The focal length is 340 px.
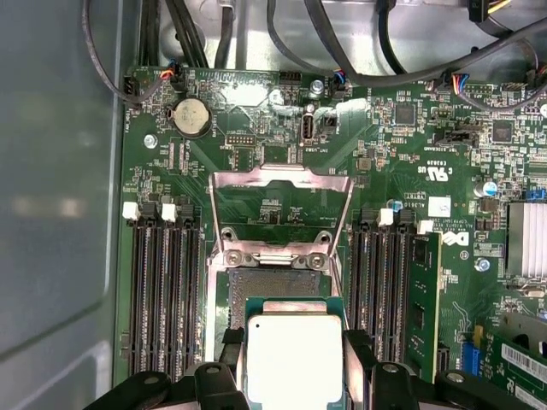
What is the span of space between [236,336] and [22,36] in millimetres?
136

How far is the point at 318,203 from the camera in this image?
19.3 centimetres

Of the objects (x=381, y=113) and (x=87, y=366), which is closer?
(x=87, y=366)

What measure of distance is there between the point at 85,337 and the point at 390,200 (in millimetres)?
176

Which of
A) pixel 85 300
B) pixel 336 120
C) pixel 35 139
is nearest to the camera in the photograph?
pixel 35 139

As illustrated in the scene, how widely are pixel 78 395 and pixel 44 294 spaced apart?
0.07 m

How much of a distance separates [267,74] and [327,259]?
110 mm

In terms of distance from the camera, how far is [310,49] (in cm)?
20.8

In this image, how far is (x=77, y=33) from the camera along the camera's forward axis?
14.9 cm

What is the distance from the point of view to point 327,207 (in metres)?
0.19

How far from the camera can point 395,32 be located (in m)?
0.21

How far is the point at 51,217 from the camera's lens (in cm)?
13.7

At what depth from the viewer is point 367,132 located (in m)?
0.19

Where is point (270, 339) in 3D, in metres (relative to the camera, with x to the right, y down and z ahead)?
(-0.001, 0.053, 0.138)

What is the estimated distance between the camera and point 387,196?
0.19 m

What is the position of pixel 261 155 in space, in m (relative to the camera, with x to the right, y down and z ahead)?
(-0.007, -0.031, 0.193)

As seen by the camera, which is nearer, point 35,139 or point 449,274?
point 35,139

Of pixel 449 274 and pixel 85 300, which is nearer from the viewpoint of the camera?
pixel 85 300

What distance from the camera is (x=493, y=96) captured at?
0.20 m

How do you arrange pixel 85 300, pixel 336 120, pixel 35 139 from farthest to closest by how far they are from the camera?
pixel 336 120 > pixel 85 300 > pixel 35 139

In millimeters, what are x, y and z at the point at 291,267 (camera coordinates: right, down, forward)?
(10, 32, 189)

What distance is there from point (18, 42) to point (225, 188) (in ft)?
0.35

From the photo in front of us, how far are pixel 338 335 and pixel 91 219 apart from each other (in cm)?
13.0
